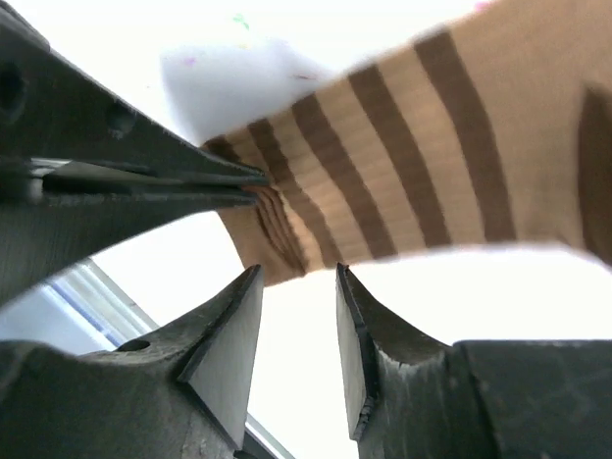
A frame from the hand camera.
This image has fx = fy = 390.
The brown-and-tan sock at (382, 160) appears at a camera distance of 0.15 metres.
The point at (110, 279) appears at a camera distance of 0.29 metres.
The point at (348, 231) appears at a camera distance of 0.18 metres.
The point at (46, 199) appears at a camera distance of 0.08 metres.
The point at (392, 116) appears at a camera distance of 0.14 metres.
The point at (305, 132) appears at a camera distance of 0.16 metres.
